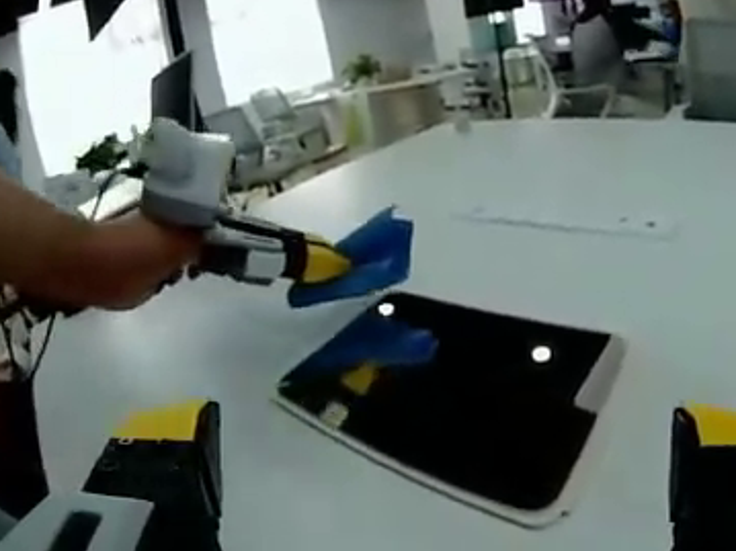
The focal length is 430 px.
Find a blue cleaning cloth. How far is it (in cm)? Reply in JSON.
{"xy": [380, 246], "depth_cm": 37.5}
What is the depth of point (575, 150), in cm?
78.4
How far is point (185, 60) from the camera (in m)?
0.751
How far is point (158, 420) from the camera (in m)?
0.084
